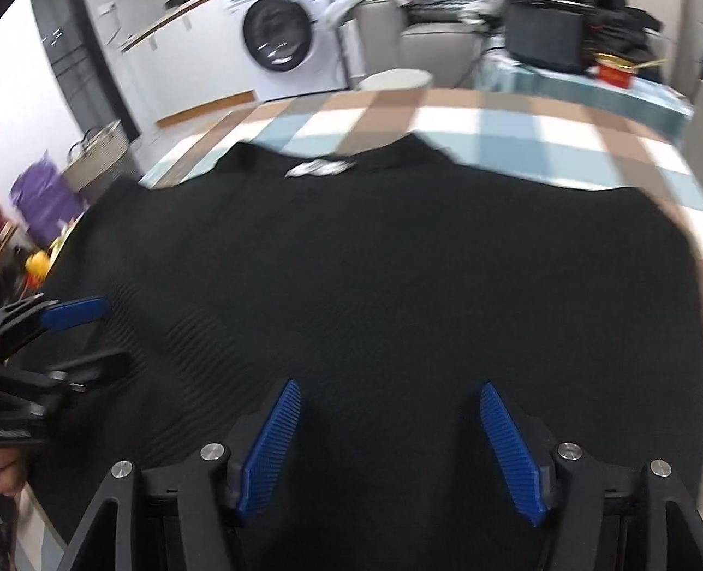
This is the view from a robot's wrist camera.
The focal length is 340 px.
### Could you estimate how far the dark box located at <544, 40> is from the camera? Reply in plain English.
The camera's distance to the dark box located at <544, 40> comes out to 63.2 cm.

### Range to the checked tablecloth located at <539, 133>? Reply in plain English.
The camera sees the checked tablecloth located at <539, 133> at a depth of 28.2 cm.

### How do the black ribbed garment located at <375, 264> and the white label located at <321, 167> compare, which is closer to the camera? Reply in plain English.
Measured from the camera, the closer of the black ribbed garment located at <375, 264> and the white label located at <321, 167> is the black ribbed garment.

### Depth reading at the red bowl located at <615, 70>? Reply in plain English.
Measured from the camera, the red bowl located at <615, 70> is 55.6 cm away.

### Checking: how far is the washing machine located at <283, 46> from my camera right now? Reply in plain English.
The washing machine located at <283, 46> lies at roughly 165.7 cm from the camera.

